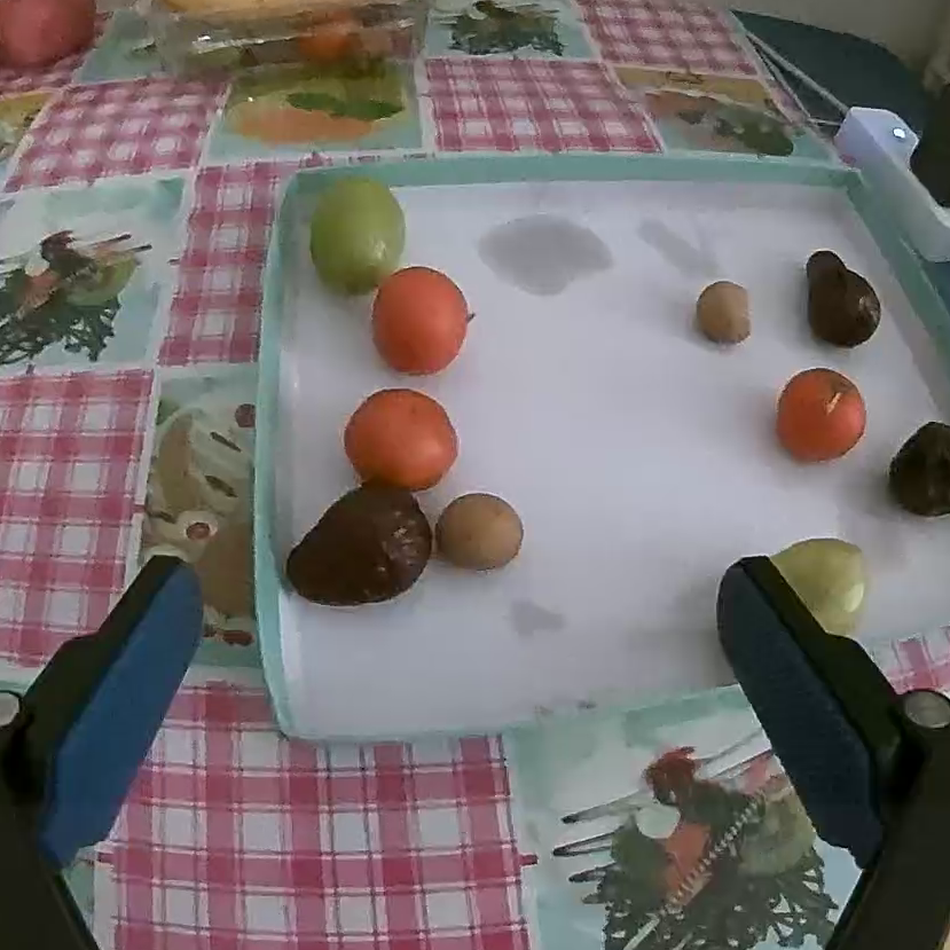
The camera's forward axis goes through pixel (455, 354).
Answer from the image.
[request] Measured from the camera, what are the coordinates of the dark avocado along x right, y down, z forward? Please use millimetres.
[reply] (-28, 51, 202)
